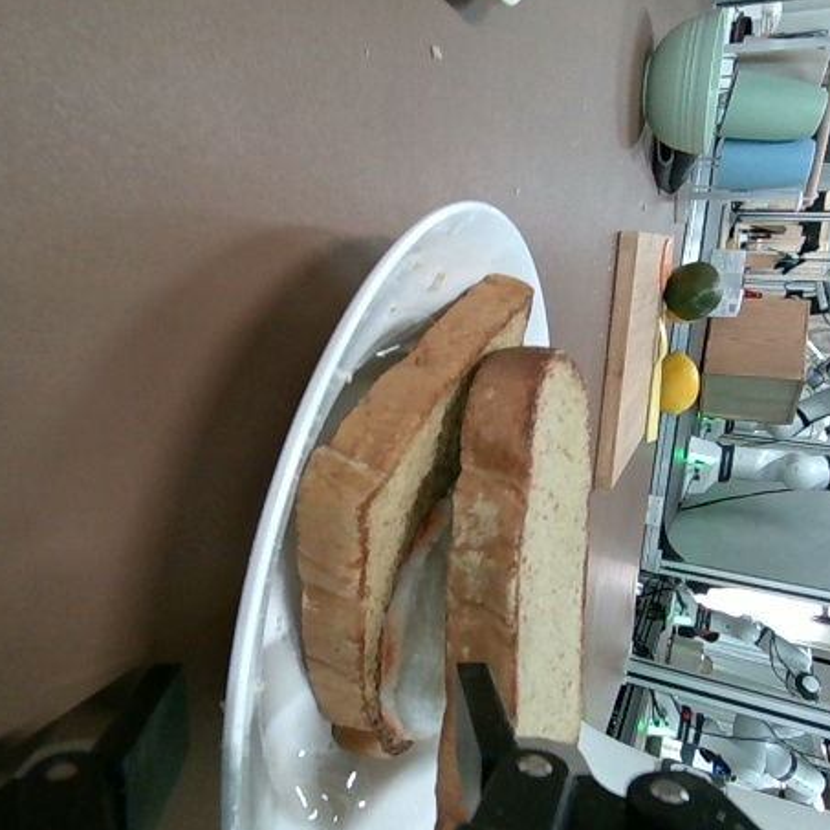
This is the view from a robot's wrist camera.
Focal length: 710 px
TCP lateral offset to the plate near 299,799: 0.3 inches left
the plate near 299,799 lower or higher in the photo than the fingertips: lower
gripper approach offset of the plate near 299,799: 1.1 inches
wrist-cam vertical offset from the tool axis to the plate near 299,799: 1.7 inches down
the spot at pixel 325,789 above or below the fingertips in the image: below
